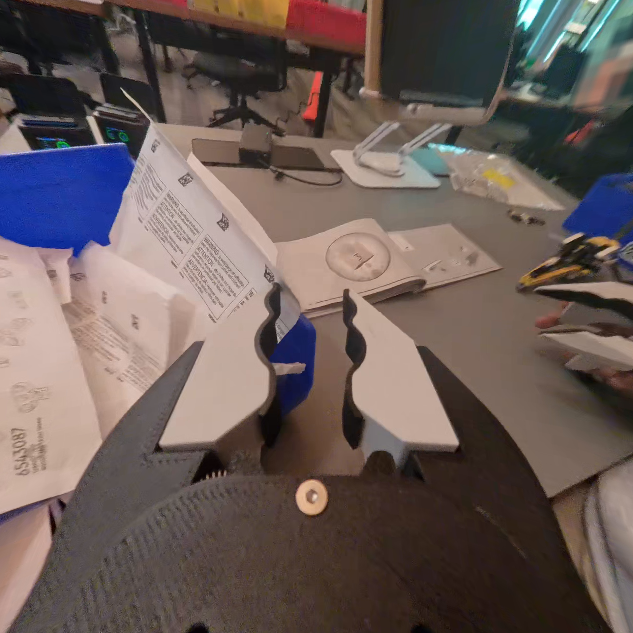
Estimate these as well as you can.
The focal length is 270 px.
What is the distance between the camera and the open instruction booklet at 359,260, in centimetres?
35.0
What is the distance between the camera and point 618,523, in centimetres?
22.1
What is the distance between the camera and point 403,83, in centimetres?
39.4
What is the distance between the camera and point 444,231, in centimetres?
47.5
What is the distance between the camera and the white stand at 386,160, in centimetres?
62.3
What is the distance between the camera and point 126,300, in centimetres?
21.2
